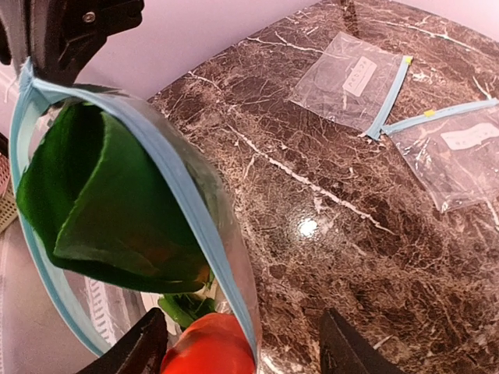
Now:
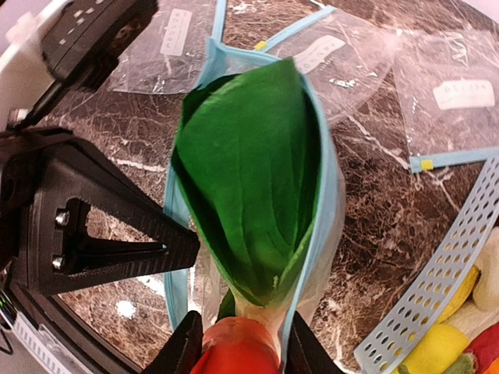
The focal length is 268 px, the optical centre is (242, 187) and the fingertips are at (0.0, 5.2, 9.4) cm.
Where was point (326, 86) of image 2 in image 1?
[476, 168]
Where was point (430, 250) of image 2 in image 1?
out of view
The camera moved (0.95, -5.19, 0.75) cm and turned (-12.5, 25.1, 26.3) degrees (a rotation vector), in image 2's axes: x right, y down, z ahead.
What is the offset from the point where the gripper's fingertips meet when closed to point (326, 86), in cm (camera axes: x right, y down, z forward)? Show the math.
In image 1: (476, 168)
Lens distortion: too large to triangulate
Estimated depth ≈ 27.1 cm
Right of the camera ≈ 9.3 cm
Down from the camera ≈ -11.1 cm
From the fingertips = (right, down, depth) - fingertips = (9.3, -11.1, 27.1) - (0.0, 5.2, 9.4) = (9.3, -16.3, 17.7) cm
Between the fingers? no
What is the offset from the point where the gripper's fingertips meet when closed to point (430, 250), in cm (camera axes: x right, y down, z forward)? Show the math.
In image 1: out of view, so can't triangulate
Estimated depth ≈ 22.0 cm
Right of the camera ≈ 19.2 cm
Down from the camera ≈ 6.4 cm
From the fingertips = (right, down, depth) - fingertips = (19.2, 6.4, 22.0) - (0.0, 5.2, 9.4) = (19.2, 1.2, 12.6) cm
Between the fingers? no
